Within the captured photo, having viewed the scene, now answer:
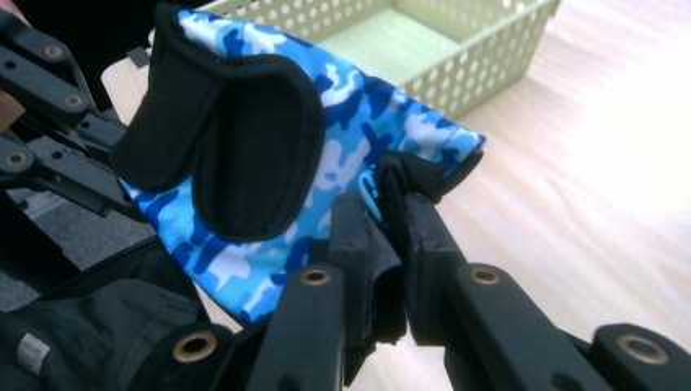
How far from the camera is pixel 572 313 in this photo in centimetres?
21.5

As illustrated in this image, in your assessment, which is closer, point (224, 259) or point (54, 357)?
point (224, 259)

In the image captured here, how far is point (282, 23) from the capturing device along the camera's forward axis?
1.200 feet

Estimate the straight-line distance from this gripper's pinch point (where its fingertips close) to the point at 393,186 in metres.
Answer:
0.03

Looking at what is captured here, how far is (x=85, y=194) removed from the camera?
12.6 cm

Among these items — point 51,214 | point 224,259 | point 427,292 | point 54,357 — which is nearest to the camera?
point 427,292

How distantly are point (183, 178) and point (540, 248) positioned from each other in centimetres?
22.9

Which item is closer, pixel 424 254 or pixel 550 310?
pixel 424 254

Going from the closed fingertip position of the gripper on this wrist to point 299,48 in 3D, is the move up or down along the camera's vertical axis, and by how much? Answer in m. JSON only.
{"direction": "up", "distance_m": 0.042}

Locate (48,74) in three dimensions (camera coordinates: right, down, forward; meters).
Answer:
(-0.114, -0.047, 0.135)

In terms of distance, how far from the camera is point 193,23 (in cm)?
8.5

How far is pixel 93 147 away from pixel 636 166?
0.35 metres

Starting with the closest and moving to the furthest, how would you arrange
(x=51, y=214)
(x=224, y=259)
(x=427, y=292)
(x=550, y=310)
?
(x=427, y=292) < (x=224, y=259) < (x=550, y=310) < (x=51, y=214)

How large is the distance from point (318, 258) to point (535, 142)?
0.916 ft

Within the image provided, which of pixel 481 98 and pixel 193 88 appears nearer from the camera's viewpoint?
pixel 193 88

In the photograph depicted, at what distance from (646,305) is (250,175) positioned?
252 mm

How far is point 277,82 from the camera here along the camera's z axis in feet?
0.27

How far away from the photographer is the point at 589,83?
325 mm

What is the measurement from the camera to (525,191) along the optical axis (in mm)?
268

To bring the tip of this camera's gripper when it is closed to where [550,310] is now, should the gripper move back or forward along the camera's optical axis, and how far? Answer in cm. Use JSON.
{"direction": "forward", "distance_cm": 10.6}

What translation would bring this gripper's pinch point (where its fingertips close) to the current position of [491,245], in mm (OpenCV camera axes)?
(93, 28, 134)

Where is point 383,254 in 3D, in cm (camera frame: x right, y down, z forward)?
(0.9, 1.3, 7.9)

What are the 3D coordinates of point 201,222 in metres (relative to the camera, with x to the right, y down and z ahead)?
(-0.045, 0.008, 0.110)

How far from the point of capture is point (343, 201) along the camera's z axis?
0.09 metres

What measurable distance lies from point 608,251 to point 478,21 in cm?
24.6

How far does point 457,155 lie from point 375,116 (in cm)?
2.4

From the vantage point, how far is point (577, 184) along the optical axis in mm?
266
